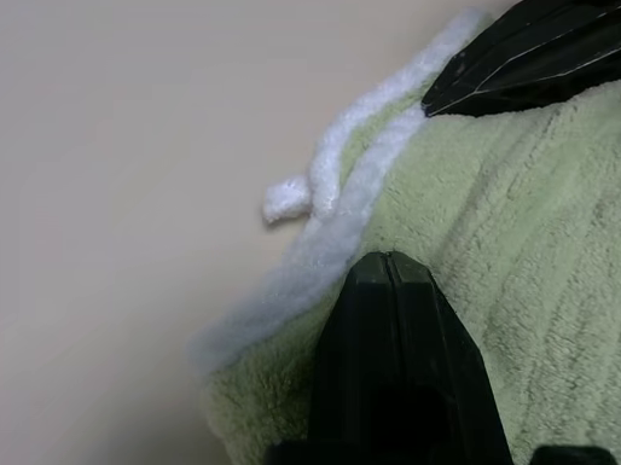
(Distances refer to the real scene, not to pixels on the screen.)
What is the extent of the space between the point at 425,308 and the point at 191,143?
0.350 ft

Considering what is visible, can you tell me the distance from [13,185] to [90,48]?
0.253 feet

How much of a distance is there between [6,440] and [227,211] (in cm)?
8.8

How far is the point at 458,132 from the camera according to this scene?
0.19 meters

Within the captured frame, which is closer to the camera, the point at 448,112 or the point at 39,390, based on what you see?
the point at 39,390

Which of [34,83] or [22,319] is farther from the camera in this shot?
[34,83]

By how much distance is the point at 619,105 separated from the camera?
0.16m

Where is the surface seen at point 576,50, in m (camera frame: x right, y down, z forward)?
(0.078, -0.053, 0.133)

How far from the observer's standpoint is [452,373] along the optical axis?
0.11 m

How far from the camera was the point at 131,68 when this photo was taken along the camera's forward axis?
8.23 inches

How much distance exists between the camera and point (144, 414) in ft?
0.43

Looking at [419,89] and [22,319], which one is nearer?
[22,319]

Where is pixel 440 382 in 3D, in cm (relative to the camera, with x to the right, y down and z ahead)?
(3.0, 3.5, 10.9)

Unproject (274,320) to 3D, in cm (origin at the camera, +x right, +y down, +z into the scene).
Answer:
(-1.2, 3.0, 16.5)

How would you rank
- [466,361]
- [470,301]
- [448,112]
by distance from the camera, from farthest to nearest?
[448,112] → [470,301] → [466,361]

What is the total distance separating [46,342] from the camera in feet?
0.48

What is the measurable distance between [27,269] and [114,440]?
0.07 metres

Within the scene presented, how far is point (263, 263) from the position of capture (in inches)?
5.93

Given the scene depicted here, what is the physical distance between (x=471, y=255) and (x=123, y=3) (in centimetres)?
20.5

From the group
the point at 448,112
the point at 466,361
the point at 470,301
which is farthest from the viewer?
the point at 448,112

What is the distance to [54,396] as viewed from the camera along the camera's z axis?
0.14m

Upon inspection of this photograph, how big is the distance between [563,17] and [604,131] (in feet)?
0.19

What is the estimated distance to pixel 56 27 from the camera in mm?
231
